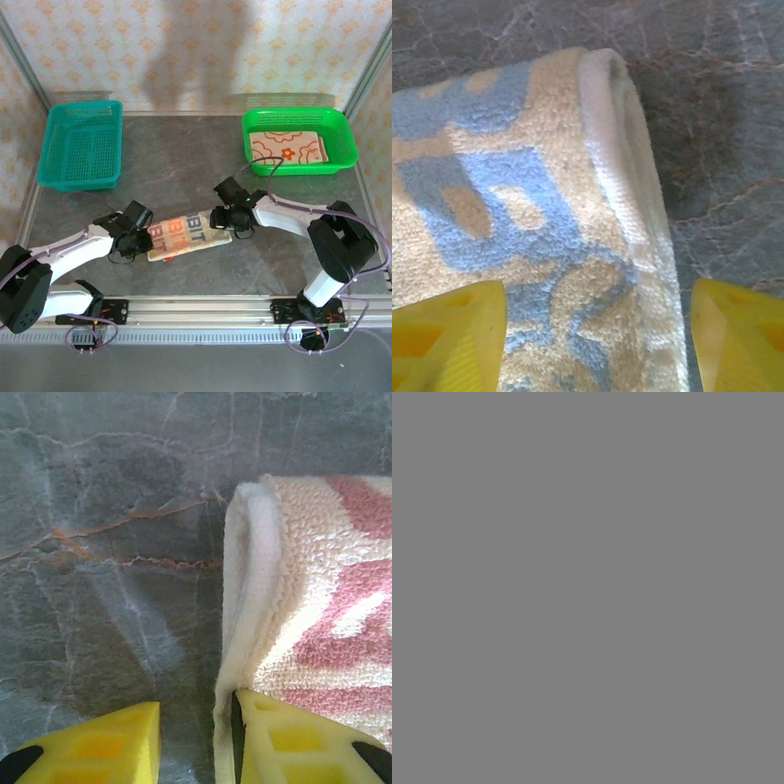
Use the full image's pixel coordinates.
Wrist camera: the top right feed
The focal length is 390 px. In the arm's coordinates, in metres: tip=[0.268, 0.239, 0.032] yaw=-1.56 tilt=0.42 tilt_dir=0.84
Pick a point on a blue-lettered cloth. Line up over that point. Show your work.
Blue-lettered cloth: at (453, 204)
Spot straight below the gripper: (599, 296)
Error right in the picture: about -0.036 m
Error up in the picture: about 0.020 m
Picture right, in the arm's axes = (cos(yaw), sin(yaw)) = (cos(-1.56), sin(-1.56)) = (0.011, -1.000)
Picture up, in the arm's axes = (-sin(yaw), cos(yaw)) = (1.000, 0.011)
Move = error right * picture right + error up * picture up = -0.036 * (0.011, -1.000) + 0.020 * (1.000, 0.011) = (0.020, 0.036) m
New position = tip + move = (0.268, 0.239) + (0.020, 0.036) = (0.288, 0.275) m
Distance to move = sqrt(0.020^2 + 0.036^2) = 0.041 m
Lined up before moving (within 0.02 m)? 0.041 >= 0.02, so no
